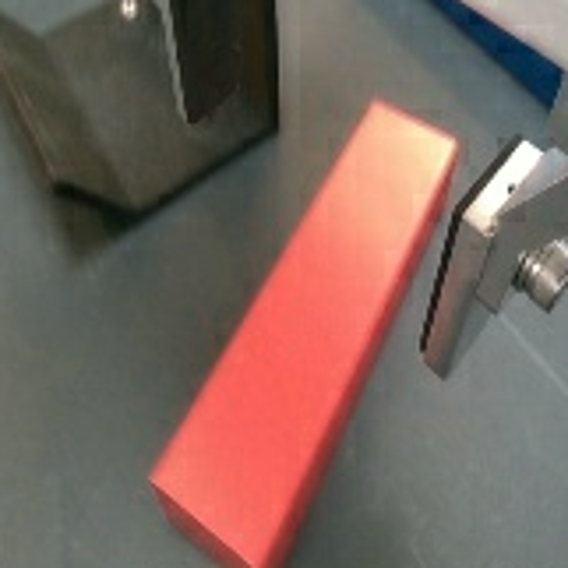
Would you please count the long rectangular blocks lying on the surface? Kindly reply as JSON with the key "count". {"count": 1}
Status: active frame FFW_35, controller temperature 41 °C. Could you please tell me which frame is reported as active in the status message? FFW_35
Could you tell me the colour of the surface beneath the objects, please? Dark grey
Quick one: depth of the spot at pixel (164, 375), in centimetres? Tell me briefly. 20.9 cm.
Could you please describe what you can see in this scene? A long red block with flat sides lies on a dark grey surface, between a dark angular part at the upper left and a metallic gripper-like part at the right. There is also a strip of blue next to a pale area in the upper right corner.
